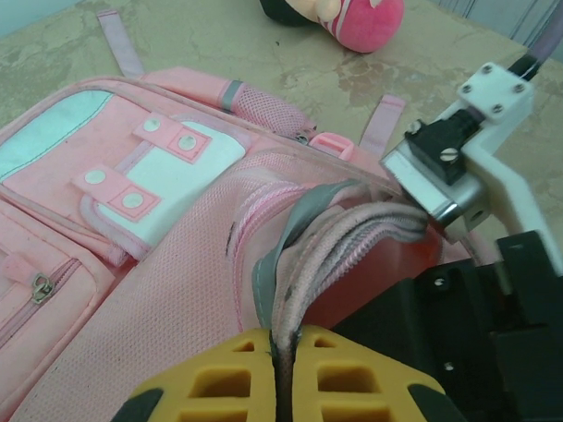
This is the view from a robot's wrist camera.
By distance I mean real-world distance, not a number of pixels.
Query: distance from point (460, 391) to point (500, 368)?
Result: 25 millimetres.
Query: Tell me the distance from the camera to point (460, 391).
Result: 105 millimetres.
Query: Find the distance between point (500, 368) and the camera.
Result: 86 millimetres.
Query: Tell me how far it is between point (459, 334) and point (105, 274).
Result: 180 millimetres.
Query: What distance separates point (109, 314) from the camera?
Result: 175 millimetres.
